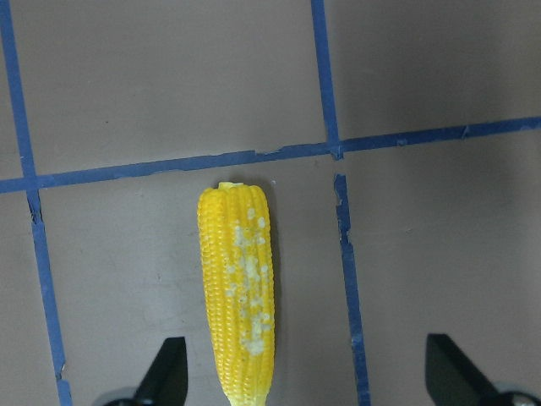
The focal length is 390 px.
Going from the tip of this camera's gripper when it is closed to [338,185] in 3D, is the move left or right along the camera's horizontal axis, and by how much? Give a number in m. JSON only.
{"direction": "right", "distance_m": 0.039}

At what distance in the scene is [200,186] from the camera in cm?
30.6

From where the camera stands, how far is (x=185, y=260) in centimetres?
30.9

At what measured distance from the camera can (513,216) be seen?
1.022 ft

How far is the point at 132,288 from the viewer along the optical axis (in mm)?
310

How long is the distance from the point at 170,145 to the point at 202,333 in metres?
0.15

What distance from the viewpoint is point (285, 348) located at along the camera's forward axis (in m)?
0.32

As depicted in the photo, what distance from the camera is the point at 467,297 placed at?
31.5 centimetres

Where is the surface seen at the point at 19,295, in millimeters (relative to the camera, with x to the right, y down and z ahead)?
(-199, 72, 308)

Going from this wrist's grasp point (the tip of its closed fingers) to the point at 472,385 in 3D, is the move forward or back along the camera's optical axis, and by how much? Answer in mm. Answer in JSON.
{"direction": "back", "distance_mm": 49}

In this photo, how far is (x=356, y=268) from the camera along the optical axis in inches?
12.28

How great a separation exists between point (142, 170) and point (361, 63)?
0.616ft

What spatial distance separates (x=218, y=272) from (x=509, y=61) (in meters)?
0.27

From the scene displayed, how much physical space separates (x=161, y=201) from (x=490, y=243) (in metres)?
0.26

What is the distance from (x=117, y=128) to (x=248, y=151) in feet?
0.34

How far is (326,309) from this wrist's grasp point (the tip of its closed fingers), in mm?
159

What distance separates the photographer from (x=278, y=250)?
31.0 cm

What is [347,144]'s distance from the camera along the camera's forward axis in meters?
0.30

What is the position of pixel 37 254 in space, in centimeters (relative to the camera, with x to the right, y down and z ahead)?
(-18.4, 3.9, 30.6)

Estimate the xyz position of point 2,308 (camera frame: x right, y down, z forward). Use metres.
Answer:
(-0.214, 0.082, 0.308)

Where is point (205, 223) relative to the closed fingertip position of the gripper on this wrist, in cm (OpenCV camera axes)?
(-5.8, -4.4, 10.8)

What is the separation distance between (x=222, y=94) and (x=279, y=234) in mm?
117
